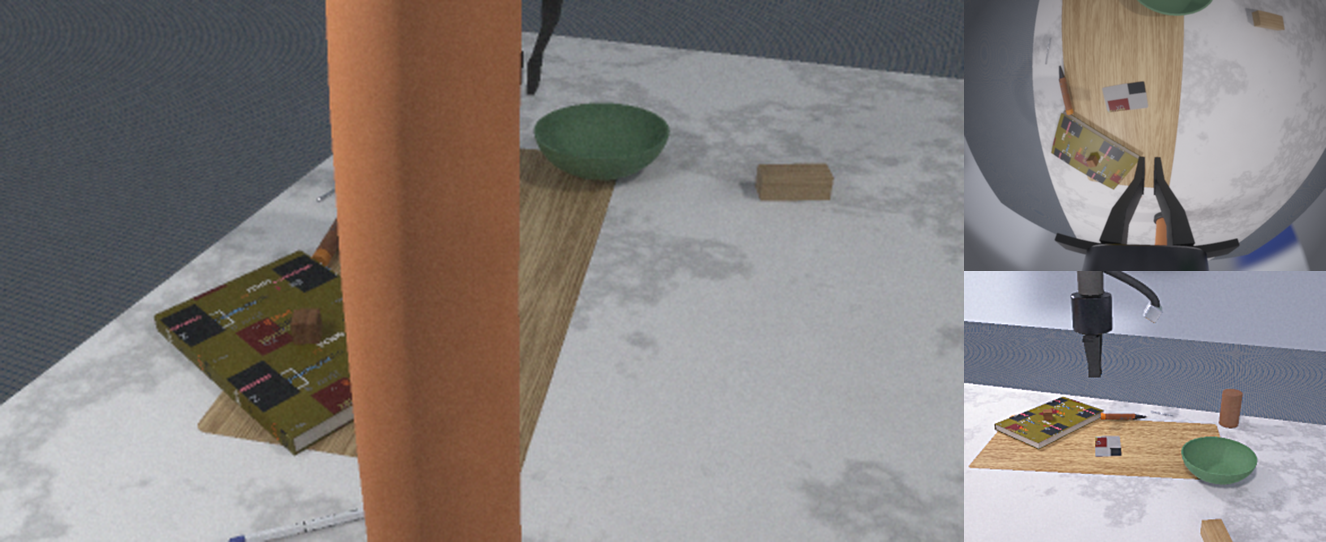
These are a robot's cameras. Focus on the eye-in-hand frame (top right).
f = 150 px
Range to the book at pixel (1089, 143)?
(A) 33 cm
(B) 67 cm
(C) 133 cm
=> (A) 33 cm
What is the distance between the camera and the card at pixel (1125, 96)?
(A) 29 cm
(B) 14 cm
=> (A) 29 cm
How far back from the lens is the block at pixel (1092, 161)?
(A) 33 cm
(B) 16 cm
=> (A) 33 cm
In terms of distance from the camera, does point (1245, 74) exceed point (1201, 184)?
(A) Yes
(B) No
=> (B) No
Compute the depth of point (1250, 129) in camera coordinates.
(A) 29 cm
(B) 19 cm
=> (A) 29 cm
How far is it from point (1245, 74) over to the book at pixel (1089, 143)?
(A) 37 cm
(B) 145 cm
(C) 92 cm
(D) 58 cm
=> (A) 37 cm
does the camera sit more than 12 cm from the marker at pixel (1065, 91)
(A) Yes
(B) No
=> (A) Yes
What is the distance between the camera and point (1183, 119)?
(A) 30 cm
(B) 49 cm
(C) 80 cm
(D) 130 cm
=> (A) 30 cm
